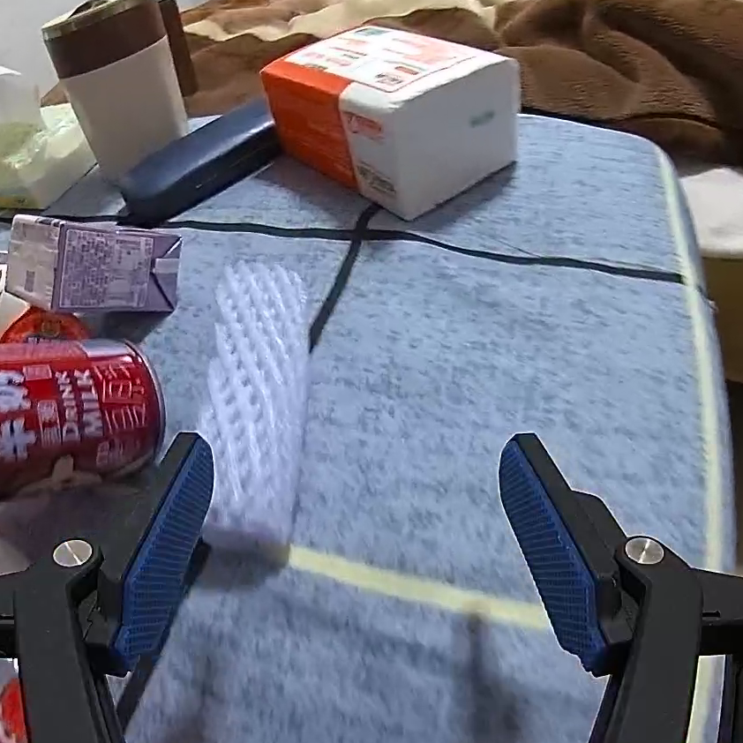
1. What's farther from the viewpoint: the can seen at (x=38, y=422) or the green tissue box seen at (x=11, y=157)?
Looks like the green tissue box.
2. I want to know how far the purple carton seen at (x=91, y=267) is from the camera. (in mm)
Its depth is about 207 millimeters.
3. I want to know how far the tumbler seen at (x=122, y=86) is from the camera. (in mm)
Somewhere near 320 millimeters.
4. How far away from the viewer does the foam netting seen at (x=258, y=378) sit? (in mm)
178 millimeters, roughly.
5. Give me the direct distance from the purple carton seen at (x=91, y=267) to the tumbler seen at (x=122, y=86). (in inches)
My estimate is 7.1 inches.
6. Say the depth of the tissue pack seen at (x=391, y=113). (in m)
I'd say 0.232 meters.
